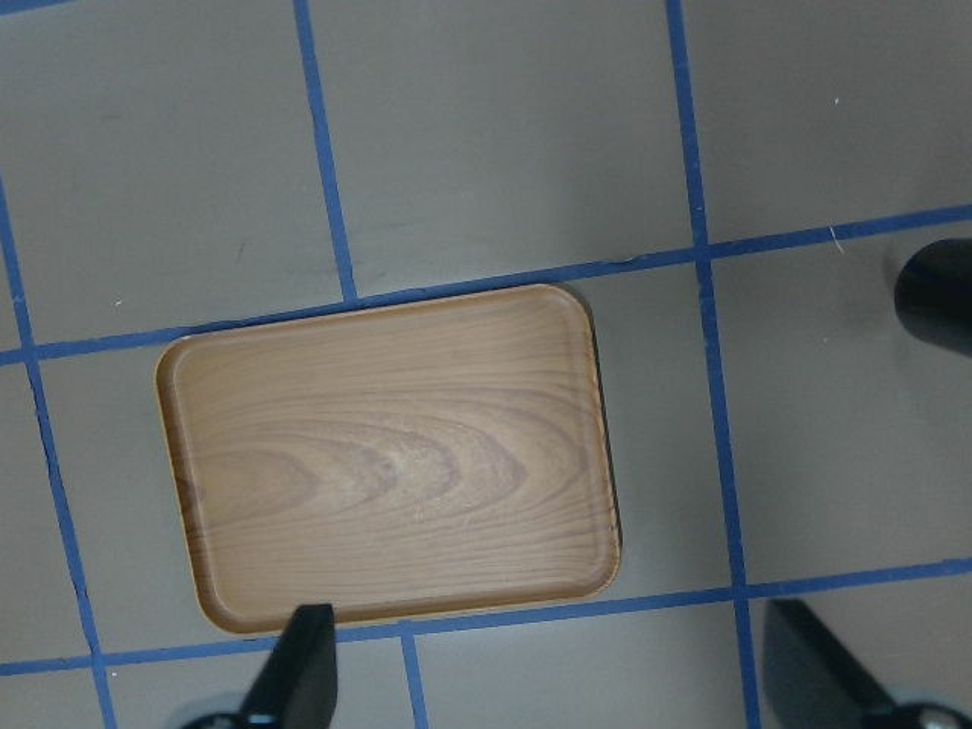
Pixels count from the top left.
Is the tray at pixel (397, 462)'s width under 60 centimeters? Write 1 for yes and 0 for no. 1
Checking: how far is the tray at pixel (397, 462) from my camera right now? 19.7 inches
